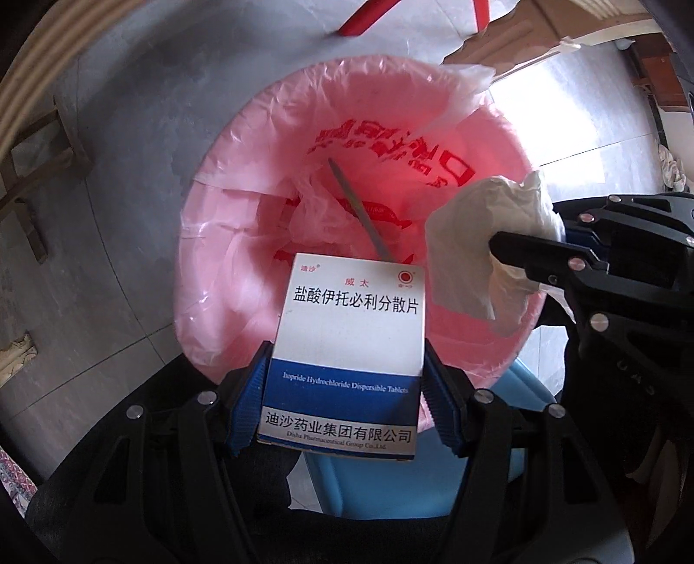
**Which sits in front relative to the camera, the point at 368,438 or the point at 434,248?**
The point at 368,438

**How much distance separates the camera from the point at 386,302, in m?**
~0.112 meters

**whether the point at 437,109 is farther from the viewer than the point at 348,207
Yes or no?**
No

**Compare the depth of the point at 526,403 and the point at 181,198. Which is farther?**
The point at 181,198

